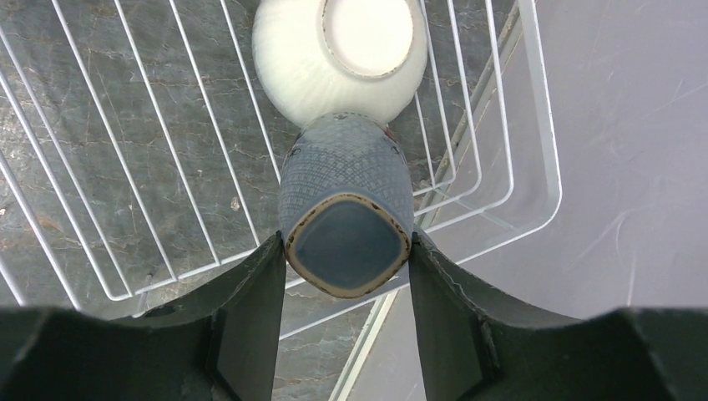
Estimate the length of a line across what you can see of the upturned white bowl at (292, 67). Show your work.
Physical size ≈ 10.8 cm
Edge pixels: (254, 64), (426, 64)
Apparent size = 426 − 254 = 172 px
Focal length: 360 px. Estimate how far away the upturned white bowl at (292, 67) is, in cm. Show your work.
Depth = focal length × physical size ÷ apparent size = 360 × 10.8 ÷ 172 = 22.6 cm
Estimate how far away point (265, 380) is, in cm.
10.9
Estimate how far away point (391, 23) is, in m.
0.195
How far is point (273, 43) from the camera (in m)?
0.209
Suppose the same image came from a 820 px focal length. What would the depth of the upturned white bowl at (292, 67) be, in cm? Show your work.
Depth = focal length × physical size ÷ apparent size = 820 × 10.8 ÷ 172 = 51.5 cm
